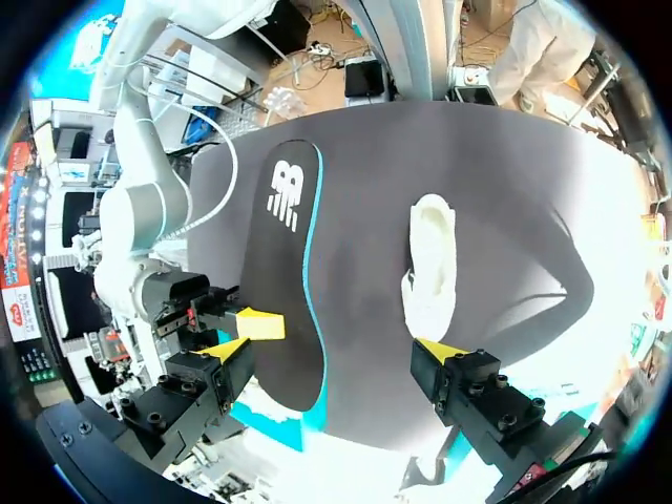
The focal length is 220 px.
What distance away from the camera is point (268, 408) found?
1.713ft

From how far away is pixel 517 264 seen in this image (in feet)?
1.150

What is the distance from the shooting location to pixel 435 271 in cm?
34.7

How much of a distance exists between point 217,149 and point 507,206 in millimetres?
911

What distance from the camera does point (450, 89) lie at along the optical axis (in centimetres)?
72.0

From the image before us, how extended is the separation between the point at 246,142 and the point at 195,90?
139.7 cm

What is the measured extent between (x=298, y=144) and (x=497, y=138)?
467 millimetres

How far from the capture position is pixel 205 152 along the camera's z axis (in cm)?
71.6

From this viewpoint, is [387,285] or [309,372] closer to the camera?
[309,372]

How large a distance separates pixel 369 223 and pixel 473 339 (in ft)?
1.163

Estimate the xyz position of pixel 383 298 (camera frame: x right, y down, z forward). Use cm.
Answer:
(11.0, 9.1, 47.7)

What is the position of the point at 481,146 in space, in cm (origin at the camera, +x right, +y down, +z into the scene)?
(32.2, -24.2, 36.1)

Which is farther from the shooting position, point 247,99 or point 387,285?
point 247,99

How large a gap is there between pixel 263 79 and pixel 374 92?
4.362ft

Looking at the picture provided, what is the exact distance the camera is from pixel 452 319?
416 mm

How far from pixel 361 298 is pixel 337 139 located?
1.279 ft

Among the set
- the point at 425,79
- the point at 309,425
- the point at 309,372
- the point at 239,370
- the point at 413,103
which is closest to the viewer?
the point at 239,370

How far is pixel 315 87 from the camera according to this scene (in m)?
1.319

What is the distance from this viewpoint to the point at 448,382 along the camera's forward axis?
0.063 m

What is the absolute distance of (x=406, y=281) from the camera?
0.428 metres

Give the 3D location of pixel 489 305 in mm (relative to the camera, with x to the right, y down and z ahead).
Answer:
(331, 101, 380)

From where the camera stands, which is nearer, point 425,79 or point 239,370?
point 239,370

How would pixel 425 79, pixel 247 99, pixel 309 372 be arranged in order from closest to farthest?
pixel 309 372
pixel 425 79
pixel 247 99
